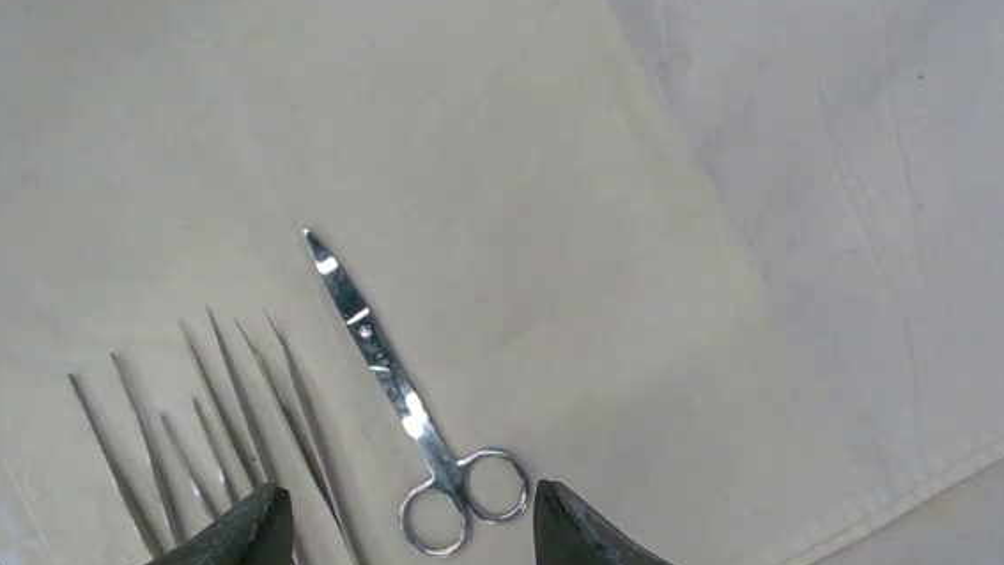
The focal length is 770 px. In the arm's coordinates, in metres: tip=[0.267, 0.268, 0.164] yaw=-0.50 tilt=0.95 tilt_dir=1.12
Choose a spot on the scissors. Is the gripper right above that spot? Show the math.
Scissors: at (450, 468)
Where the gripper would land: (441, 476)
Offset right in the picture ≈ 0.004 m
Offset up in the picture ≈ 0.003 m
Picture right, in the arm's axes = (cos(yaw), sin(yaw)) = (cos(-0.50), sin(-0.50)) = (0.878, -0.479)
Picture up, in the arm's axes = (-sin(yaw), cos(yaw)) = (0.479, 0.878)
Move = offset right × picture right + offset up × picture up = 0.004 × (0.878, -0.479) + 0.003 × (0.479, 0.878) = (0.005, 0.001) m
Target = tip + move = (0.267, 0.268) + (0.005, 0.001) = (0.272, 0.269) m
Distance to move = √(0.005² + 0.001²) = 0.005 m
Lined up (within 0.02 m)? 0.005 < 0.02, so yes
